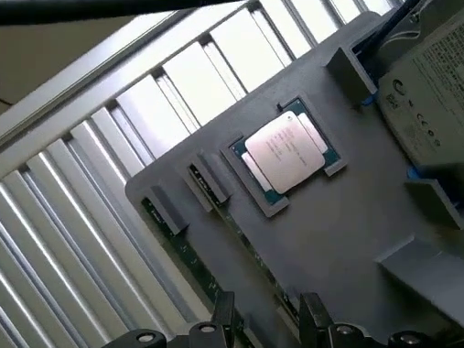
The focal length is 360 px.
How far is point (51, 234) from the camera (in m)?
0.26
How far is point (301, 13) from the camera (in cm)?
24.2
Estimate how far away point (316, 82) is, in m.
0.24
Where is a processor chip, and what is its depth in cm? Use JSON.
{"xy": [286, 154], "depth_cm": 22.8}
